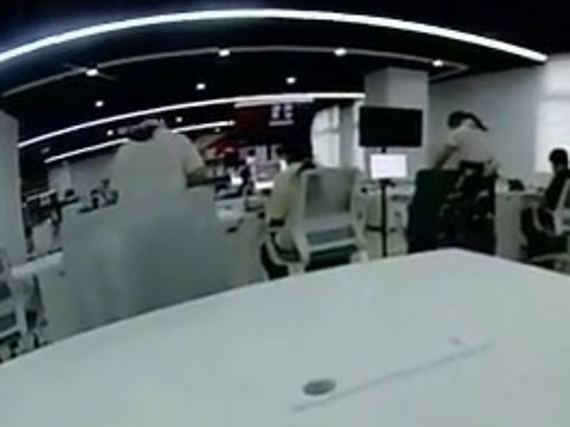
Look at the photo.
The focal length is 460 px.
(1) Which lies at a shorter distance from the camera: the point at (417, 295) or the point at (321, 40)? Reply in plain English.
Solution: The point at (417, 295) is closer.
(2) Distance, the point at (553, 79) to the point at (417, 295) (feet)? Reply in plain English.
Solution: The distance is about 17.0 feet.
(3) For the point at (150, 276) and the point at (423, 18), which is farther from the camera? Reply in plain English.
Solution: The farther one is the point at (423, 18).
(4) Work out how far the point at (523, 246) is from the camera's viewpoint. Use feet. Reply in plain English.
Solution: 12.9 feet or so.
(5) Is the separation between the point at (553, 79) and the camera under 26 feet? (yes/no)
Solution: yes
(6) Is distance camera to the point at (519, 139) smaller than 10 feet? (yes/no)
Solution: no
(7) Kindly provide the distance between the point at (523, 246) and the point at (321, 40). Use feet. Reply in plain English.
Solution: I'd say 11.1 feet.
